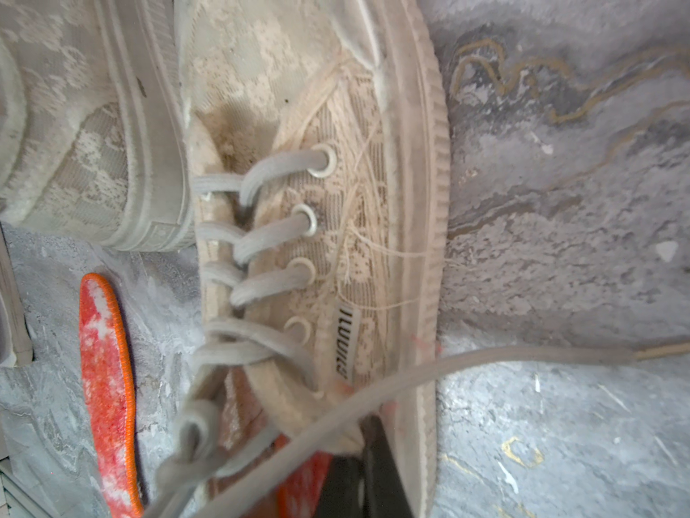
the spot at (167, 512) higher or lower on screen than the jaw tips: lower
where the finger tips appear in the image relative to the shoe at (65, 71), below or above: below
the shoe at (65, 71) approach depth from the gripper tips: 3 in
